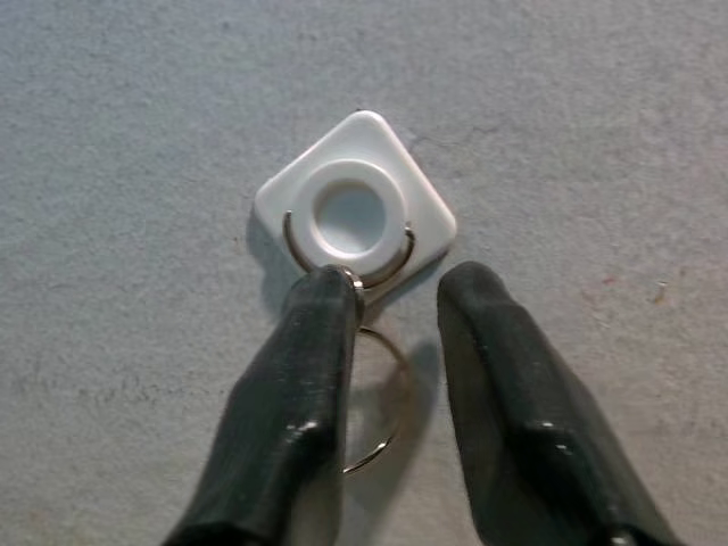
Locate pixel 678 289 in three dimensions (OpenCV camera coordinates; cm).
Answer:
(7.6, 0.5, 11.0)

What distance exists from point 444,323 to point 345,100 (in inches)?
2.38

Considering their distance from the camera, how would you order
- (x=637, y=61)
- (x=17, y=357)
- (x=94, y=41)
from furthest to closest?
1. (x=17, y=357)
2. (x=94, y=41)
3. (x=637, y=61)

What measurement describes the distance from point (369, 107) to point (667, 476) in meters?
0.121

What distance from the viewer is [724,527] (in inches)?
4.64

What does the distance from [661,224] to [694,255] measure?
11mm

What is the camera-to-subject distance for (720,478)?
0.380 ft

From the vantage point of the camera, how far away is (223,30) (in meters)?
0.117

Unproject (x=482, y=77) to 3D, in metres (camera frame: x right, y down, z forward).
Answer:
(0.029, -0.045, 0.109)

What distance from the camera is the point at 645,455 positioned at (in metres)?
0.118

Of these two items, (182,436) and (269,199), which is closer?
(269,199)

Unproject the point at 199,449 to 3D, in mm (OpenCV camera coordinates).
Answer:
(-50, 56, 140)

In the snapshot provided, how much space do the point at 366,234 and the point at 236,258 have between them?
1.53 inches

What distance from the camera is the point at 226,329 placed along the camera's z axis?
5.18 inches

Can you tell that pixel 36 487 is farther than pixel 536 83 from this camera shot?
Yes

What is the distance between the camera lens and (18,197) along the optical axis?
0.135 meters

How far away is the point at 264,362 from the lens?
68mm

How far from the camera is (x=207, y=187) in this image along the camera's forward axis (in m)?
0.125

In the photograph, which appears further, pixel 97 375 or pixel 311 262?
pixel 97 375

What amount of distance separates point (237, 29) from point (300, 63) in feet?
0.062

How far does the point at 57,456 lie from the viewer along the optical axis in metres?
0.149

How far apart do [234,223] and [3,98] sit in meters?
0.077

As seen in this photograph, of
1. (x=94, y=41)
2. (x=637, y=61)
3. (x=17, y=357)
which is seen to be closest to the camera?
(x=637, y=61)
